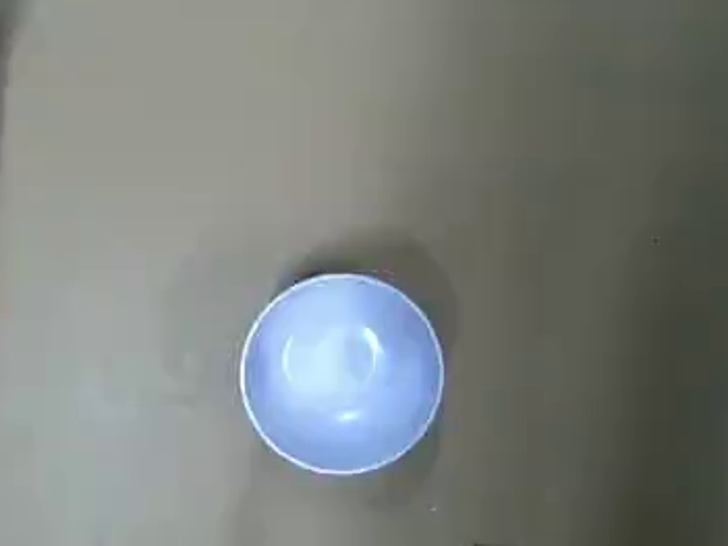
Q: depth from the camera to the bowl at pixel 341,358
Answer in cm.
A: 58.9 cm, roughly.
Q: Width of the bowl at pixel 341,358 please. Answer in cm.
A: 13.8 cm wide.
